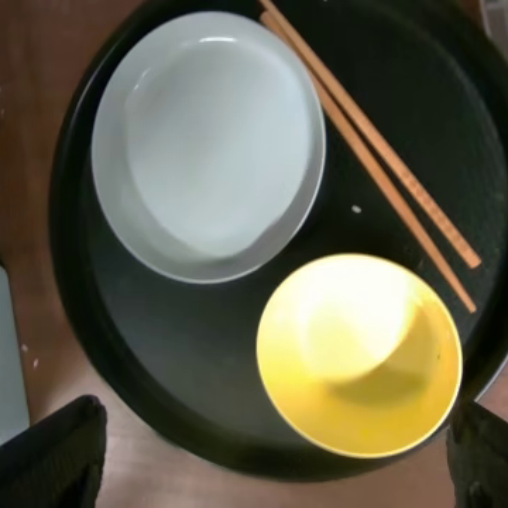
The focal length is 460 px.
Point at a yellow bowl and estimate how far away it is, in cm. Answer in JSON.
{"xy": [357, 339], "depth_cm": 30.8}
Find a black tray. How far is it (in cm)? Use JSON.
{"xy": [167, 330], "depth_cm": 37.1}
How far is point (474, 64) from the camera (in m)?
0.27
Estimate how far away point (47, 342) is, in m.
0.42
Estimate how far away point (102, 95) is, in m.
0.36
